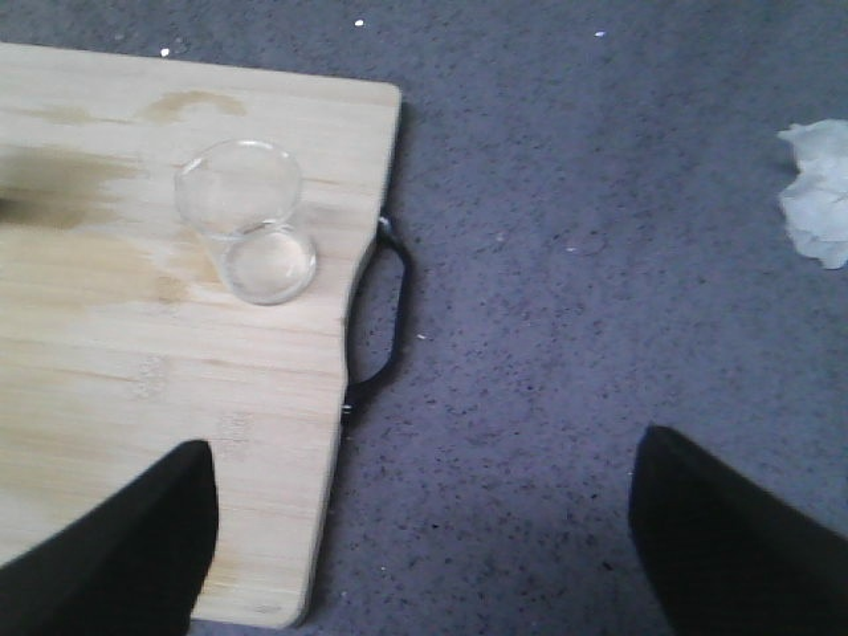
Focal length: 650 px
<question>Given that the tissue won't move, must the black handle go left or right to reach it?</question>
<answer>right</answer>
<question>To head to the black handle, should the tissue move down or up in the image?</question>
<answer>down</answer>
